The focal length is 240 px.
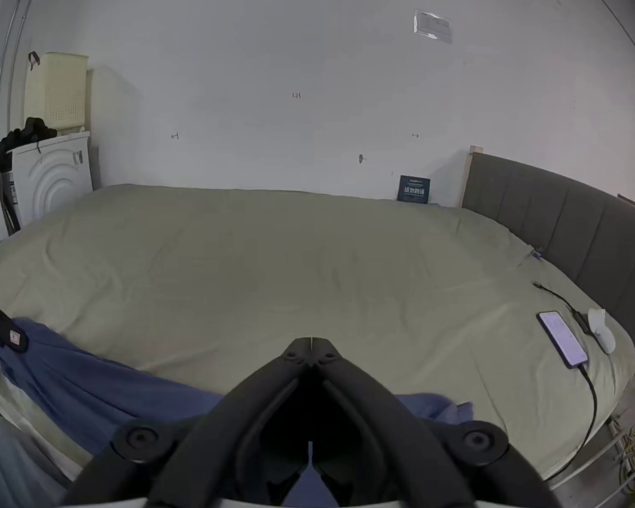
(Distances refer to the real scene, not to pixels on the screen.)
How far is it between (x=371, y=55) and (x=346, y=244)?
0.961 meters

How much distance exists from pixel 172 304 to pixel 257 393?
38.6cm

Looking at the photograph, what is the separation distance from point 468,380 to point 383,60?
1271 mm

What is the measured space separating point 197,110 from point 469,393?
56.24 inches

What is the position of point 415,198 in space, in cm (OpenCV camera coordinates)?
(53.1, -29.2, 122.6)

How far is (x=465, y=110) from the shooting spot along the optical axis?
994 millimetres

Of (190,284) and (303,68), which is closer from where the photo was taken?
(190,284)

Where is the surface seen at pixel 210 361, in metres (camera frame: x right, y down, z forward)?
(-0.145, 0.149, 0.295)

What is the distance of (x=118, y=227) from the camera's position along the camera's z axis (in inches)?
23.59

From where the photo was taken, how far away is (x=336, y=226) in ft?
2.462

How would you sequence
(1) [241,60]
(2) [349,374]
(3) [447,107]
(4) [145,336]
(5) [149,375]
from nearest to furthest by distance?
(2) [349,374] → (5) [149,375] → (4) [145,336] → (1) [241,60] → (3) [447,107]

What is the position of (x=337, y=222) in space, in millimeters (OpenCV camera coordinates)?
(65, -101, 784)

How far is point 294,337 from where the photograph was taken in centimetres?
35.7

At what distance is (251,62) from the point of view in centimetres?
89.5

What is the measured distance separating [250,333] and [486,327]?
16.55 inches

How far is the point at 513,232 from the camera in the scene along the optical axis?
0.749 meters

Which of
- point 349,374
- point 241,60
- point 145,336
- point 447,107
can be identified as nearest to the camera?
point 349,374

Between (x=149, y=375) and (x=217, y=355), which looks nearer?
(x=149, y=375)

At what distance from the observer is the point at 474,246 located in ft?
2.226

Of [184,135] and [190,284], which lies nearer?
[190,284]

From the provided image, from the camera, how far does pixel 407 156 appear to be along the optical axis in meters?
1.124

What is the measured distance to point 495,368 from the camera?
300 mm

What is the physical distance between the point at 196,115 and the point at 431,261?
1.231m
